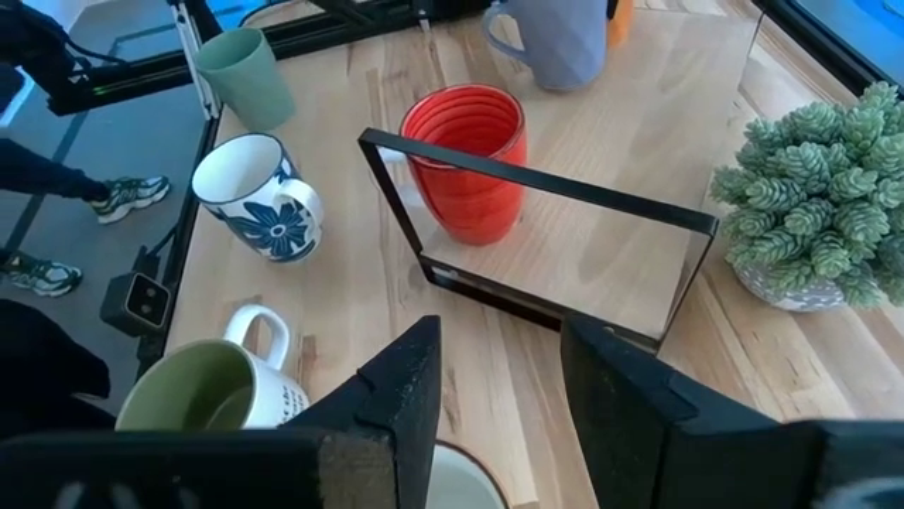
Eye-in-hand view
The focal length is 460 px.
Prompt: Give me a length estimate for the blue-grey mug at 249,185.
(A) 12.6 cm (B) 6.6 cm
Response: A

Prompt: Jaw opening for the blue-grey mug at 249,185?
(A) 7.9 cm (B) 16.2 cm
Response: A

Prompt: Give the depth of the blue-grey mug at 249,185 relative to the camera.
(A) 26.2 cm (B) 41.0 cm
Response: B

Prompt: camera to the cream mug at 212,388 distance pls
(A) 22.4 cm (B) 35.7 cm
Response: B

